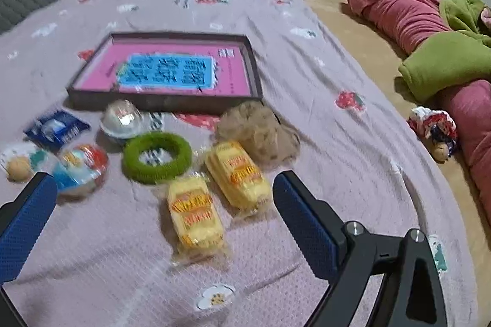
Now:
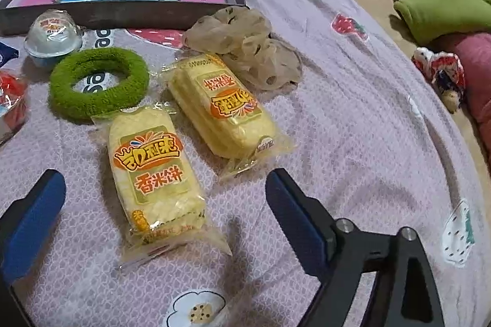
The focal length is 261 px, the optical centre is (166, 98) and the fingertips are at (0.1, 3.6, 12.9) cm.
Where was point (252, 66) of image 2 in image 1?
[261, 147]
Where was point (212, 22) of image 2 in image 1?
[235, 115]
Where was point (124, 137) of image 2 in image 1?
[178, 194]
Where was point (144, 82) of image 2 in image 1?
[189, 159]
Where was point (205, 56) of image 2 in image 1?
[229, 142]
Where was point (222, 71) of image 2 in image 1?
[239, 153]
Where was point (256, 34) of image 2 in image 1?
[264, 126]
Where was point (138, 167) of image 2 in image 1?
[186, 211]
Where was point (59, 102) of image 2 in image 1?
[132, 170]
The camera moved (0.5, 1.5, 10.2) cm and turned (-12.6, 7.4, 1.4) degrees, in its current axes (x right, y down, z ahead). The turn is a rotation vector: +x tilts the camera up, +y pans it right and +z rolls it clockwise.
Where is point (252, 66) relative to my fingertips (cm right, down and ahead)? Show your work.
Same point in image 1: (261, 147)
Lens distortion: too large to triangulate
Estimated depth ≈ 18.7 cm
Right of the camera ≈ 6.4 cm
Down from the camera ≈ -2.4 cm
From the fingertips = (right, down, depth) - fingertips = (6.4, -2.4, 18.7) - (0.1, 3.6, 12.9) = (6.3, -6.0, 5.8) cm
Between the fingers? no
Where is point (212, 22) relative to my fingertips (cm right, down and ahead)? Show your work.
Same point in image 1: (235, 115)
Lens distortion: too large to triangulate
Estimated depth ≈ 22.0 cm
Right of the camera ≈ 4.0 cm
Down from the camera ≈ -6.6 cm
From the fingertips = (right, down, depth) - fingertips = (4.0, -6.6, 22.0) - (0.1, 3.6, 12.9) = (3.9, -10.2, 9.1) cm
Between the fingers? no
